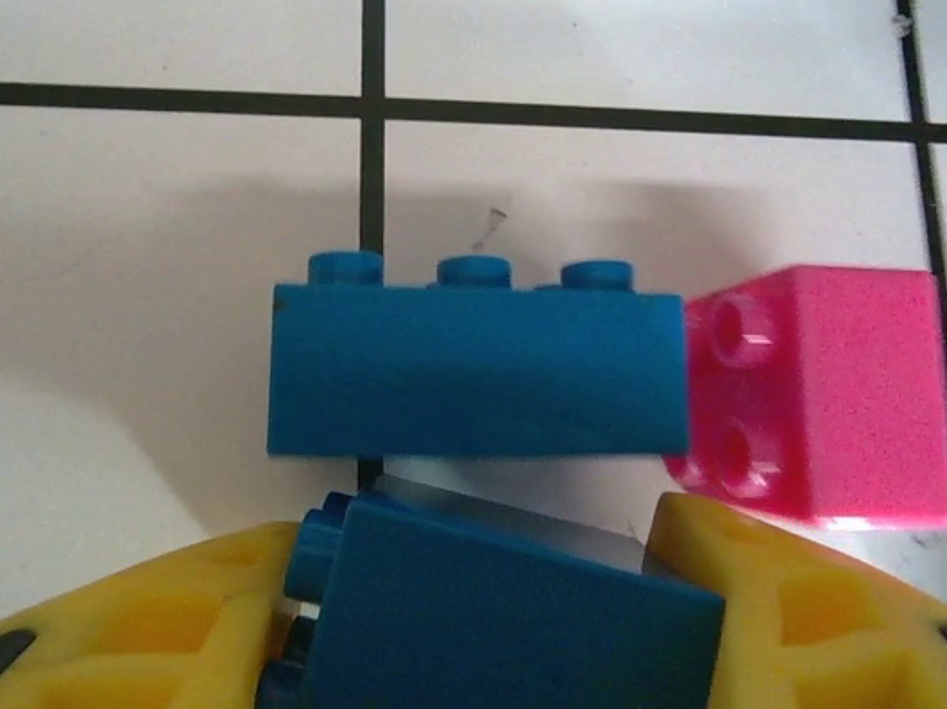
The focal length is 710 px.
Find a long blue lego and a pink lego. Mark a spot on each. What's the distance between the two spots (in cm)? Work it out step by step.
Long blue lego: at (477, 380), depth ≈ 7.9 cm
Pink lego: at (817, 398), depth ≈ 8.4 cm
Difference across the image ≈ 4.1 cm
Depth difference = 8.4 - 7.9 = 0.5 cm
Distance = √(difference across the image² + depth difference²) = √(4.1² + 0.5²) = 4.1 cm
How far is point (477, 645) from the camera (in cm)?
6.8
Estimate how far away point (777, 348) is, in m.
0.088
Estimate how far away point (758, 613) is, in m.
0.067
